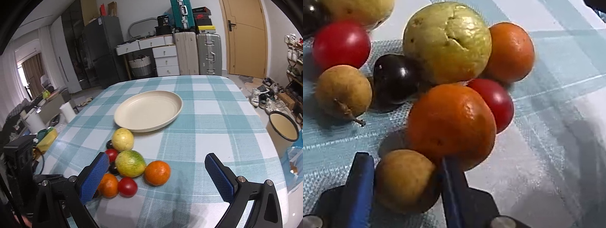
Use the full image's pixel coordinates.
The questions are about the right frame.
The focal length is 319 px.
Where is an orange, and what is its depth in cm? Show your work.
Position in the image: (450, 126)
Edge pixels: (409, 113), (496, 136)
Size in the image = √((496 − 409)² + (136 − 113)²) = 90 px
True size ≈ 4.1 cm
Distance from the camera = focal length × true size / size in the image = 319 × 4.1 / 90 = 14.5 cm
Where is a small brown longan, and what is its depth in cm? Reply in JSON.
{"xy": [405, 181], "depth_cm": 12.1}
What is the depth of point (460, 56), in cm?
17.1
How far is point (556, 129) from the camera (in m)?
0.220
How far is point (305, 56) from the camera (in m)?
0.190
